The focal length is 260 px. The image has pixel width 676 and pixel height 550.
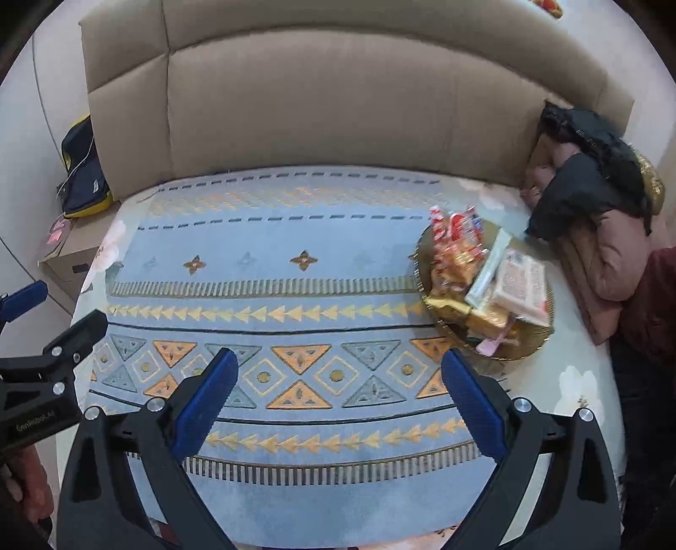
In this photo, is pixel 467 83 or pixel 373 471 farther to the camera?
pixel 467 83

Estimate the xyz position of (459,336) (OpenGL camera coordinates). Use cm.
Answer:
(18.2, -8.5, -35.0)

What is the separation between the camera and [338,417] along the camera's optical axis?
0.996 ft

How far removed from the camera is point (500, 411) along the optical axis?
0.215ft

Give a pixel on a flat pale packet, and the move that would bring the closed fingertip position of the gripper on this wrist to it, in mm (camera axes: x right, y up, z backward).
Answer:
(519,283), offset (250, 30, -162)

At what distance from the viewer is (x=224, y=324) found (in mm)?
363

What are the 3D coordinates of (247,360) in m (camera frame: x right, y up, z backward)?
(-0.124, -0.114, -0.339)

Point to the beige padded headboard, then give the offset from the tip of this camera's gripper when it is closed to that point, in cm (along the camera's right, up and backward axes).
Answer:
(338, 105), offset (0.3, 40.2, -33.3)

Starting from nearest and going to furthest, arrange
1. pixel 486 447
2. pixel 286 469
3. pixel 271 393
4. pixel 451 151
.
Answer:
pixel 486 447, pixel 286 469, pixel 271 393, pixel 451 151

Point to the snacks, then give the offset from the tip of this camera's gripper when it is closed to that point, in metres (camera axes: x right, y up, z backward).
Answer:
(460, 258), offset (0.169, 0.065, -0.199)

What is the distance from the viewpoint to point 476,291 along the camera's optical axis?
30.7cm

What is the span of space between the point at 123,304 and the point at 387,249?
0.502 metres

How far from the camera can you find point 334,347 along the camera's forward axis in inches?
14.12

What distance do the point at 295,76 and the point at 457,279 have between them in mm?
484

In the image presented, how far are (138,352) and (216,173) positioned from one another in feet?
1.443

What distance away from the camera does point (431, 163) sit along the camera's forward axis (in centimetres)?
58.4

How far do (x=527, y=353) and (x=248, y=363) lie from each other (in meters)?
0.402

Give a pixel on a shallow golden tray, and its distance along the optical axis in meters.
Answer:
(524, 346), 0.309 meters

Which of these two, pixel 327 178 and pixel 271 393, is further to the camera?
pixel 327 178

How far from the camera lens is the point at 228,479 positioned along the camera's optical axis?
0.236 m

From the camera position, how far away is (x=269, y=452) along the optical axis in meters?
0.267
